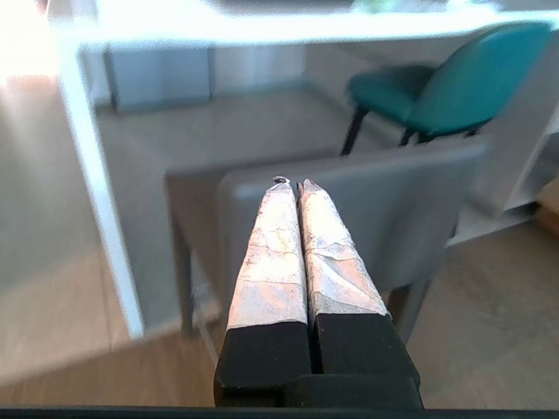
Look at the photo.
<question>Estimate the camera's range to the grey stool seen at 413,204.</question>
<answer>Somewhere near 52 centimeters.</answer>
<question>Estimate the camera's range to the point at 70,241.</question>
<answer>Somewhere near 141 centimeters.</answer>
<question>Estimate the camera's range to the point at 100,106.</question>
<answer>Somewhere near 238 centimeters.</answer>
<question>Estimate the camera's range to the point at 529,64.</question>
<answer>Somewhere near 113 centimeters.</answer>
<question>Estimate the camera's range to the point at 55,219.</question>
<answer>Somewhere near 151 centimeters.</answer>
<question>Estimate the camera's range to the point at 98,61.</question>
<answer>Somewhere near 224 centimeters.</answer>
